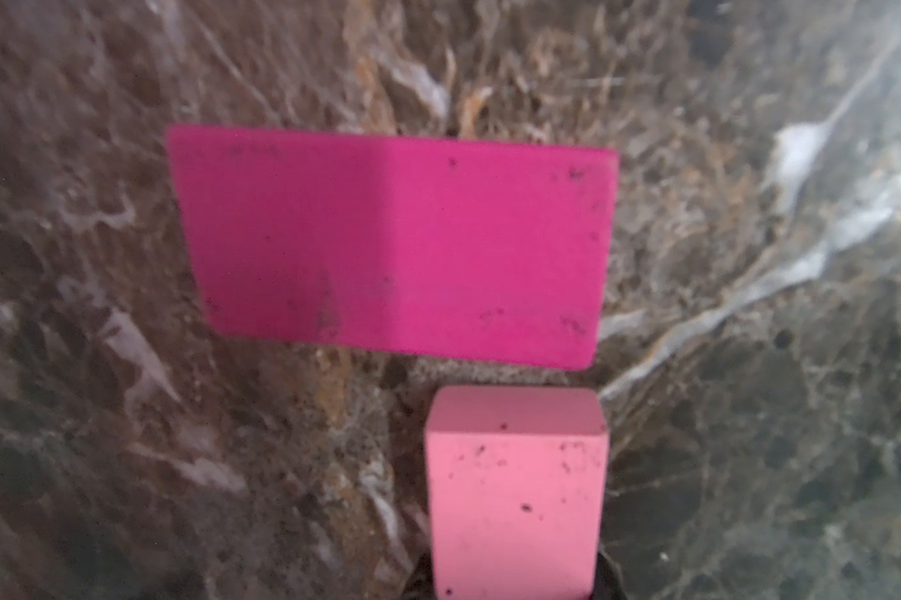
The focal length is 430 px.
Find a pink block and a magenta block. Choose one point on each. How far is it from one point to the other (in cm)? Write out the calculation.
Pink block: at (512, 524), depth ≈ 7.4 cm
Magenta block: at (395, 249), depth ≈ 6.0 cm
Gap in the image plane ≈ 4.4 cm
Depth gap = 7.4 − 6.0 = 1.4 cm
Total distance = √(gap in the image plane² + depth gap²) = √(4.4² + 1.4²) = 4.6 cm
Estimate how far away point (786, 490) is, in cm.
8.3
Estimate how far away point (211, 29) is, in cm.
6.6
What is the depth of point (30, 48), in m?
0.07
